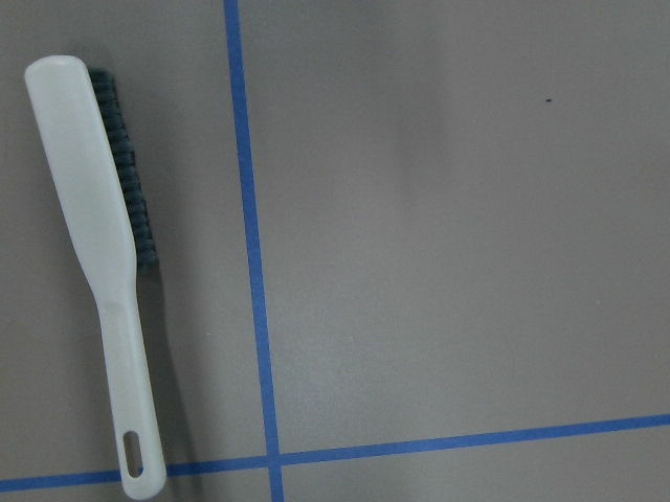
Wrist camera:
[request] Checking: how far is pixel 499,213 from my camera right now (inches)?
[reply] 14.7 inches.
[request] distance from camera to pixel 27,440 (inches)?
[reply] 14.8 inches.
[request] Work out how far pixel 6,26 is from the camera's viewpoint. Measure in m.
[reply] 0.338 metres.
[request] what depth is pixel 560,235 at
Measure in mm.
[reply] 379 millimetres.
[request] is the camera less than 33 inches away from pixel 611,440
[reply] Yes.
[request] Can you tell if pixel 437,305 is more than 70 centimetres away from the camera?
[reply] No.
